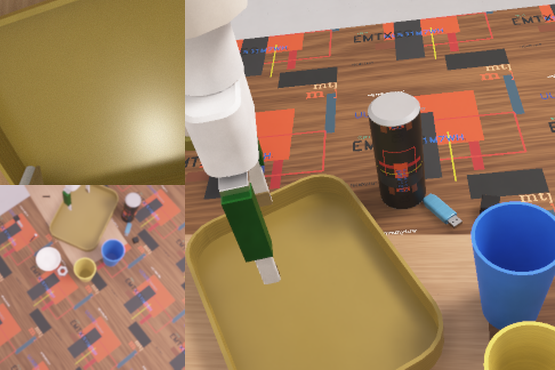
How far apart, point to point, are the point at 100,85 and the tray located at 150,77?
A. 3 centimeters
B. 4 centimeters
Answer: B
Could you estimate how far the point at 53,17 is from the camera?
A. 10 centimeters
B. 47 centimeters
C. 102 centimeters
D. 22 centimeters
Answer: D
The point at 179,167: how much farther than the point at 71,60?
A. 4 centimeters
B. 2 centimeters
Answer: A
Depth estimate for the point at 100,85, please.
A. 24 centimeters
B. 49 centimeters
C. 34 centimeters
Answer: A
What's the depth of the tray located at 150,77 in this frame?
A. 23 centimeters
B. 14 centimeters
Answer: A
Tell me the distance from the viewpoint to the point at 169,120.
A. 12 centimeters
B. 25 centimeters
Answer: B
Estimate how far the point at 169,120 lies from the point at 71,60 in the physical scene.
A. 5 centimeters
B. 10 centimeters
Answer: B
